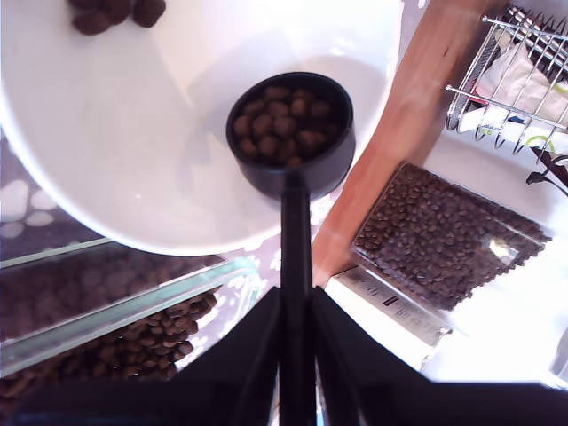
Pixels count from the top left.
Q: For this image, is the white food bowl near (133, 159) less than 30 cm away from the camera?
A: yes
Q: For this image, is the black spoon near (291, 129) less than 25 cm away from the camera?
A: yes
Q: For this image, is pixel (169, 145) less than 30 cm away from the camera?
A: yes
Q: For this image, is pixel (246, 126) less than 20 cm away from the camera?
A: yes
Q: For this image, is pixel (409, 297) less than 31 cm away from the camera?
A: no
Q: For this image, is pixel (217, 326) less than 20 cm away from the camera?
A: no
